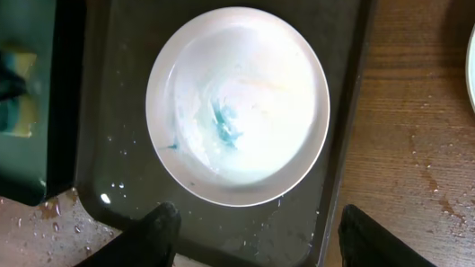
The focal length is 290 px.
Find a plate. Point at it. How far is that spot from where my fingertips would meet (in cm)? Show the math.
Where the fingertips would meet: at (256, 218), depth ~ 9.5 cm
Plate: at (238, 94), depth ~ 28.8 cm
Ahead = object depth - fingertip depth = 28.8 - 9.5 = 19.3 cm
Right of the fingertips ~ -1.8 cm
Down from the fingertips ~ -5.1 cm
Distance = sqrt(ahead**2 + right**2 + down**2) = sqrt(19.3**2 + (-1.8)**2 + (-5.1)**2) = 20.0 cm
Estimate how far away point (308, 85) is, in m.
0.264
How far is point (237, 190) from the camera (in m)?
0.290
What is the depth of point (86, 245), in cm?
36.6
